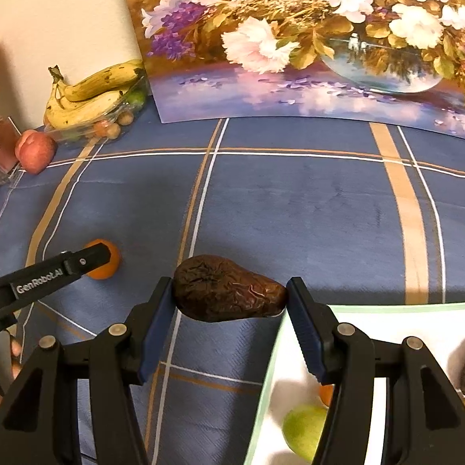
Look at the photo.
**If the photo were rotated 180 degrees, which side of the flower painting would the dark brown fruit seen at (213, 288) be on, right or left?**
Right.

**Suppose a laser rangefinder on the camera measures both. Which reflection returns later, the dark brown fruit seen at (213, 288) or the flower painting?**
The flower painting.

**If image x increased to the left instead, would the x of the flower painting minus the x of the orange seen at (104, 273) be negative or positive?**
Negative.

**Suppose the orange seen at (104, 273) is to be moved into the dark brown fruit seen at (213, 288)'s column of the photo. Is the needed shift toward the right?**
Yes.

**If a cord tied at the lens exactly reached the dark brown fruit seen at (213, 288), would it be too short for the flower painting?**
Yes.

